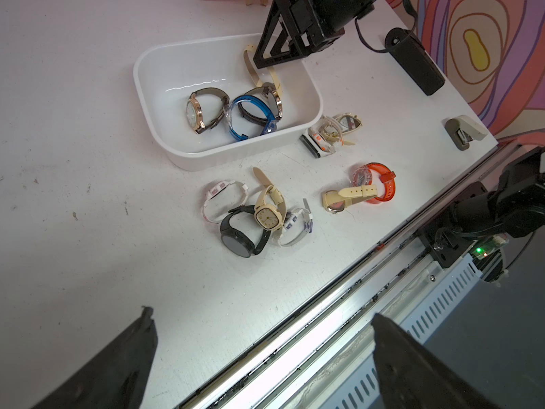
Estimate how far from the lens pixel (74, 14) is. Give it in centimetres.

34.0

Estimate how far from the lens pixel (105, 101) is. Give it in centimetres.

31.4

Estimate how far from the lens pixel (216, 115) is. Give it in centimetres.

35.5

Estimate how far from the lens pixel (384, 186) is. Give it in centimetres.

40.9

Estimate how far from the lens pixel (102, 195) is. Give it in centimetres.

27.8

